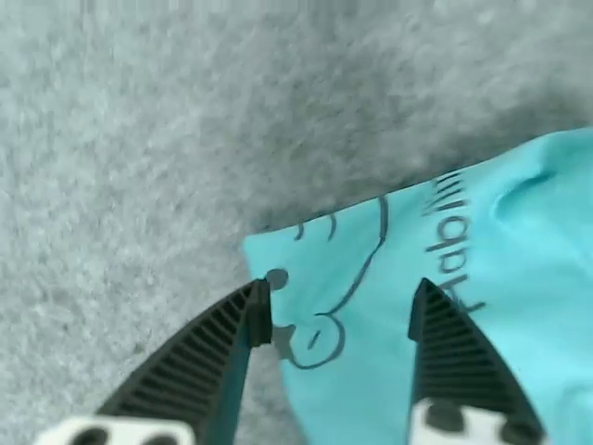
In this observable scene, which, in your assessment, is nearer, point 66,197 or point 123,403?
point 123,403

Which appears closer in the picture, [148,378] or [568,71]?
[148,378]

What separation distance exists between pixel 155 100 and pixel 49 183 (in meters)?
0.064

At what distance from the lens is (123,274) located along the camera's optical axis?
0.201 m

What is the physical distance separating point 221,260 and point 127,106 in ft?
0.283

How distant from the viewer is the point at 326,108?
0.200 meters

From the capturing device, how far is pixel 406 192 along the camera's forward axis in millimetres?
191

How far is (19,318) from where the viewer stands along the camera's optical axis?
0.663ft

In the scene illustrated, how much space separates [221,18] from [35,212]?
0.423ft

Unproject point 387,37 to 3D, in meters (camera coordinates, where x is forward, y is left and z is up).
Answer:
(0.200, -0.044, 0.088)

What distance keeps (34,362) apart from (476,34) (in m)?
0.263

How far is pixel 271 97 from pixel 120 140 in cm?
7.5

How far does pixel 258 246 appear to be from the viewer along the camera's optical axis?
19.3 cm

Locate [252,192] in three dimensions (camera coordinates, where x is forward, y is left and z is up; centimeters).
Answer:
(20.0, 2.1, 1.5)

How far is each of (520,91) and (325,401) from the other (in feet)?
0.556

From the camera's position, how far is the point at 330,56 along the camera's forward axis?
200mm

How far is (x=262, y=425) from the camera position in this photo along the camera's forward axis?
20.2 centimetres

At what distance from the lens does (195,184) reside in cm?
20.1

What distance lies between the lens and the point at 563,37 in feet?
0.652

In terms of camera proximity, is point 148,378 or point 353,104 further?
point 353,104

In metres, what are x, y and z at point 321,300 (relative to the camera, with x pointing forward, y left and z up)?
(0.189, -0.012, -0.035)
